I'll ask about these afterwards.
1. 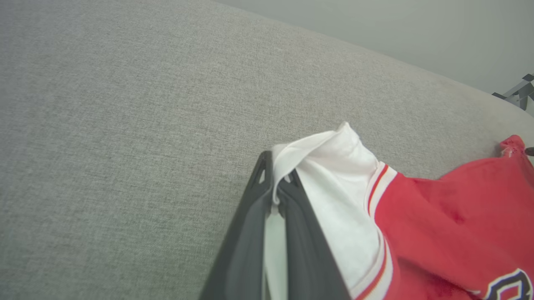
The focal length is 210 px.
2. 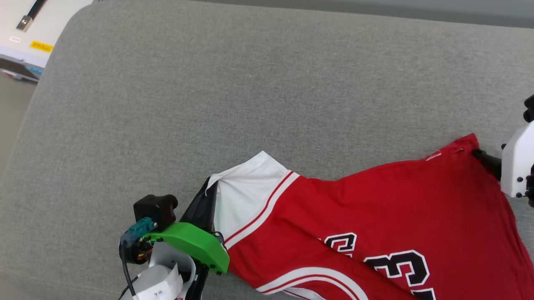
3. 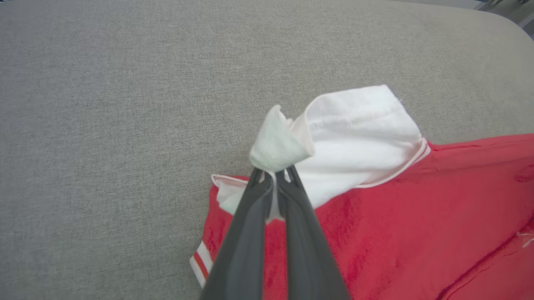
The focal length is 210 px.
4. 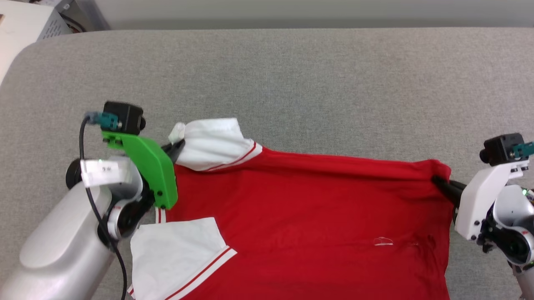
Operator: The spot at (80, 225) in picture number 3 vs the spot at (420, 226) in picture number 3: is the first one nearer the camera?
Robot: Yes.
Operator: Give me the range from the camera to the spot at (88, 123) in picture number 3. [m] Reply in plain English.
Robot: Seen from the camera, the spot at (88, 123) in picture number 3 lies at a depth of 0.169 m.
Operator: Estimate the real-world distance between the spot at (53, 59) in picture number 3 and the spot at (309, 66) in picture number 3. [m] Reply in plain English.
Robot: The 3D distance between the spot at (53, 59) in picture number 3 and the spot at (309, 66) in picture number 3 comes to 0.257 m.
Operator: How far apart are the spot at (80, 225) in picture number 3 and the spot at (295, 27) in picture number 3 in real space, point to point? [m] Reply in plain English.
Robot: The estimated distance from the spot at (295, 27) in picture number 3 to the spot at (80, 225) in picture number 3 is 0.291 m.
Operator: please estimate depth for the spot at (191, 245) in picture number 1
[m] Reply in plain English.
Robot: The distance from the camera to the spot at (191, 245) in picture number 1 is 0.121 m.
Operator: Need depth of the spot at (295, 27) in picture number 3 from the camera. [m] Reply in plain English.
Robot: The spot at (295, 27) in picture number 3 sits 0.251 m from the camera.
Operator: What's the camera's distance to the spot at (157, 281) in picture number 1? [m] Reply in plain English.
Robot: Seen from the camera, the spot at (157, 281) in picture number 1 lies at a depth of 0.109 m.
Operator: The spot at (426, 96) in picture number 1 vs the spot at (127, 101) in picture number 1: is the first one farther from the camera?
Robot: Yes.
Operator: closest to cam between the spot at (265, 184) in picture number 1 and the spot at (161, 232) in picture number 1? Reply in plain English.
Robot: Between the spot at (265, 184) in picture number 1 and the spot at (161, 232) in picture number 1, the one more in the foreground is the spot at (265, 184) in picture number 1.
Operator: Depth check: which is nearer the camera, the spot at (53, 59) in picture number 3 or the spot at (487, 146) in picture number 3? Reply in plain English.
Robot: Comparing the spot at (53, 59) in picture number 3 and the spot at (487, 146) in picture number 3, the smaller distance from the camera belongs to the spot at (53, 59) in picture number 3.
